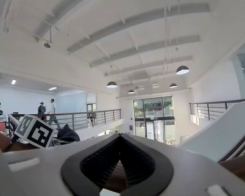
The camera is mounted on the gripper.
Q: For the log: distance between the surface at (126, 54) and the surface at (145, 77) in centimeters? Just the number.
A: 225
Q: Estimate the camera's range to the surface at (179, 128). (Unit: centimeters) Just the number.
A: 483
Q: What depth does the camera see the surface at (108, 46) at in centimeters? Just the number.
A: 273
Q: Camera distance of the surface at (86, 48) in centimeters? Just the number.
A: 269
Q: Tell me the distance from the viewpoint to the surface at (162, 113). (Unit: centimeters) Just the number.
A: 535
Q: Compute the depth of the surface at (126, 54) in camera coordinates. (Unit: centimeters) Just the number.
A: 304
